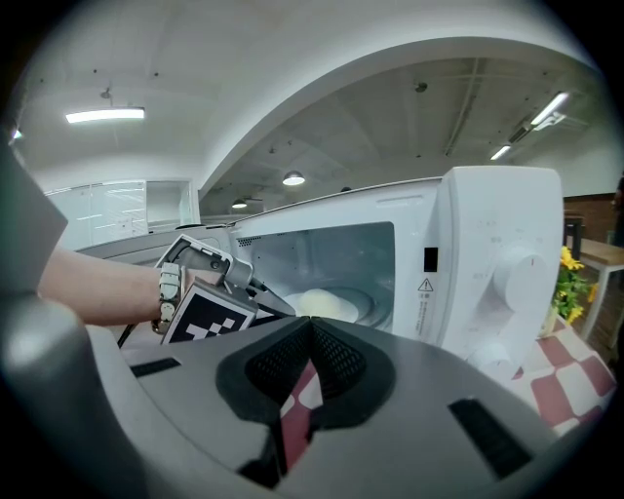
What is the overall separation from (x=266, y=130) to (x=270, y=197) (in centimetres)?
522.9

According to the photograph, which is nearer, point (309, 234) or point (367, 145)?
point (309, 234)

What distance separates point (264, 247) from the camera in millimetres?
351

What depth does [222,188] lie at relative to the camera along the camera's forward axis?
5.068m

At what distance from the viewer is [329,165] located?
5263 mm

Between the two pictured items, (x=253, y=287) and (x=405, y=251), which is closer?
(x=405, y=251)

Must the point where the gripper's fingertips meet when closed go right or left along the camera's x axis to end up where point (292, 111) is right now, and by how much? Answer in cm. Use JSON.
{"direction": "left", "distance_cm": 20.6}

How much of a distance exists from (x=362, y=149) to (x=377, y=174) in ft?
4.962

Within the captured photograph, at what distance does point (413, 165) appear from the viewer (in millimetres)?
4708

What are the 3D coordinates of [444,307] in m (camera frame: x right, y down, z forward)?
(0.110, 0.051, 0.095)

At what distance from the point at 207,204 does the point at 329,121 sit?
5.044m

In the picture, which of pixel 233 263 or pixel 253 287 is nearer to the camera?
pixel 233 263

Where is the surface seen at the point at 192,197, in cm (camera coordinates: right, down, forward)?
(-249.5, -102.2, 243.1)

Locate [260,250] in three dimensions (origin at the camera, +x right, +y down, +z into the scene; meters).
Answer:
(-0.128, 0.010, 0.342)

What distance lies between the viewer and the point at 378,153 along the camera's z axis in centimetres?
475.3

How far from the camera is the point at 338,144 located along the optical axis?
408.7cm

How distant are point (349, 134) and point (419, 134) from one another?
225.1 centimetres

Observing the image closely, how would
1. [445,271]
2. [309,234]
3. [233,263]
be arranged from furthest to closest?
[309,234], [233,263], [445,271]

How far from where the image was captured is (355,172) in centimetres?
602.9

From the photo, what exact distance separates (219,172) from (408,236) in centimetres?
286.3

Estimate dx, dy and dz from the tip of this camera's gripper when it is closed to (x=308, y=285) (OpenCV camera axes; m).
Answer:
(-0.011, 0.072, 0.365)

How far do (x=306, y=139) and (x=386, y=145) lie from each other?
9.232 ft

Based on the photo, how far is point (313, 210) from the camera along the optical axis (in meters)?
0.165

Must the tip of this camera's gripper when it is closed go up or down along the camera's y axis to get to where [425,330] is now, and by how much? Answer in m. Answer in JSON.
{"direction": "down", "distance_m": 0.032}

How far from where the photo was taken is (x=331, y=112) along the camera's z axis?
102.95 inches

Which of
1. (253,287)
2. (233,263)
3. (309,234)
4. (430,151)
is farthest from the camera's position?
(430,151)

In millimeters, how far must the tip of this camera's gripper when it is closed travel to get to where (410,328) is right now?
113
